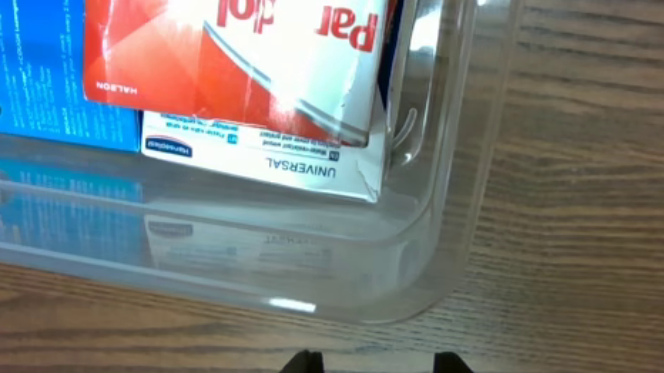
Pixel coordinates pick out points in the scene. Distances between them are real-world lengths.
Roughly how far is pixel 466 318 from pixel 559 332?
0.04 m

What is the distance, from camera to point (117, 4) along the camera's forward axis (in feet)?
0.50

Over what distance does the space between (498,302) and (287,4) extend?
14.0 centimetres

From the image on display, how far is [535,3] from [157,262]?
195 millimetres

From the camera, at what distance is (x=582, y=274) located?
0.581 feet

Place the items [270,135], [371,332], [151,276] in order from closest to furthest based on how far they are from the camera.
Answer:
[270,135]
[371,332]
[151,276]

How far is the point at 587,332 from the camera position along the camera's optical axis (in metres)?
0.18

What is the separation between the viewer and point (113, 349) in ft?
0.79

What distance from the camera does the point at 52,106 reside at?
0.566ft

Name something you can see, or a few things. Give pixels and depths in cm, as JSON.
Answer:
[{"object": "red box", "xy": [238, 40], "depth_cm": 14.4}, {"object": "container", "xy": [466, 225], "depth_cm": 18.4}]

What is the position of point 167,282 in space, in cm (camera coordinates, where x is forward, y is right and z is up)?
(22.5, -7.8, -4.6)

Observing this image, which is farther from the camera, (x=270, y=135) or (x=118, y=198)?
(x=118, y=198)

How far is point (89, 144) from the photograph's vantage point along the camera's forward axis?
0.17 meters

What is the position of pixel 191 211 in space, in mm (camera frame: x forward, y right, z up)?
(212, -62, -11)

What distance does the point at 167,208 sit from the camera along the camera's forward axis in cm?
21.5

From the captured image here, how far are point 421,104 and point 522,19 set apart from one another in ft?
0.15

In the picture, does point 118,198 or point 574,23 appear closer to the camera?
point 574,23

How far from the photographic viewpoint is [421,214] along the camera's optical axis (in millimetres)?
188
